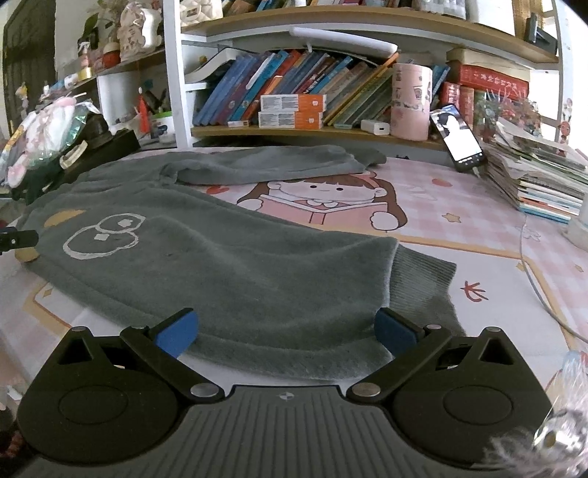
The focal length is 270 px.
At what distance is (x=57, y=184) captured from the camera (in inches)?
19.71

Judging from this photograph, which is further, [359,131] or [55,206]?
[359,131]

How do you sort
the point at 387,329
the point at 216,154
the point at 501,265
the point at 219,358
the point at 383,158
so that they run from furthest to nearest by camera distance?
1. the point at 216,154
2. the point at 383,158
3. the point at 501,265
4. the point at 219,358
5. the point at 387,329

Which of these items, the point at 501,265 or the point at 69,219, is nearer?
the point at 501,265

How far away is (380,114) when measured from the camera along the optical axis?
21.70 inches

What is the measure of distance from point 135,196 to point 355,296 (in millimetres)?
329

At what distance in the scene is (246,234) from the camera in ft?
0.841

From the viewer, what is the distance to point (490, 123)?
43.7 cm

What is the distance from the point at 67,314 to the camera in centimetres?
17.5

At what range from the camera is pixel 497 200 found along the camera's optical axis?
1.113ft

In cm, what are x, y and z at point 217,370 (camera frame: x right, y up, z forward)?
(-3.8, -7.3, 14.3)

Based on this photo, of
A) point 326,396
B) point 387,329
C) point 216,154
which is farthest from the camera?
point 216,154

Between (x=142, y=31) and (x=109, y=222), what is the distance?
57.5 cm

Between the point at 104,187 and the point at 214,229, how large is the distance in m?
0.279

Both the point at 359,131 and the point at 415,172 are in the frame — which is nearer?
the point at 415,172

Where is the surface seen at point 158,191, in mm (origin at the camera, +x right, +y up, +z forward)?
(-172, 72, 342)

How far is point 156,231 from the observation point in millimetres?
271

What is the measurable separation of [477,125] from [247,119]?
568 millimetres

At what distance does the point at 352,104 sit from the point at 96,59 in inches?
34.95

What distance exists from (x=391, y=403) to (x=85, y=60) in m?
1.213

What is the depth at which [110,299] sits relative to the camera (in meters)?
0.187

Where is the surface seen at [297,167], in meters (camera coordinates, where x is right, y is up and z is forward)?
(0.020, 0.120, 0.420)

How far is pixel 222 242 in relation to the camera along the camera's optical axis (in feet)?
0.813
